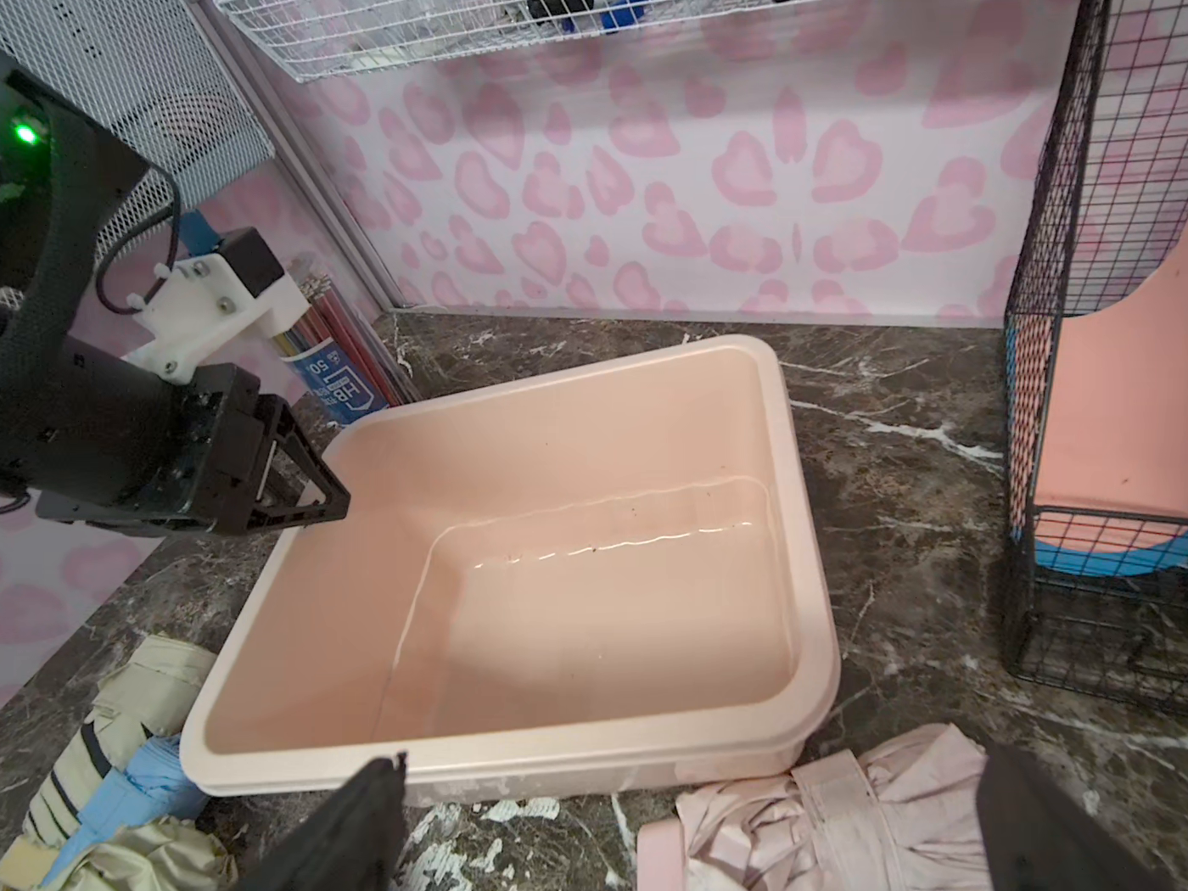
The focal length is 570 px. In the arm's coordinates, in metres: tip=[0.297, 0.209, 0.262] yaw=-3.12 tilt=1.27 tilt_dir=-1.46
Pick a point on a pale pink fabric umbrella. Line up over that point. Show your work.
Pale pink fabric umbrella: pixel (840, 850)
Spot straight below the gripper: below the image
Offset right in the image ≈ 0.024 m
Offset up in the image ≈ 0.035 m
Image right, in the arm's axes = (cos(yaw), sin(yaw)) = (cos(-3.12), sin(-3.12)) = (-1.000, -0.022)
Image up, in the arm's axes = (-sin(yaw), cos(yaw)) = (0.022, -1.000)
Move = offset right * image right + offset up * image up = 0.024 * (-1.000, -0.022) + 0.035 * (0.022, -1.000) = (-0.023, -0.036) m
New position = tip + move = (0.297, 0.209) + (-0.023, -0.036) = (0.274, 0.173) m
Distance to move = sqrt((-0.023)^2 + (-0.036)^2) = 0.043 m
Lined up already (within 0.02 m)? 0.043 >= 0.02, so no
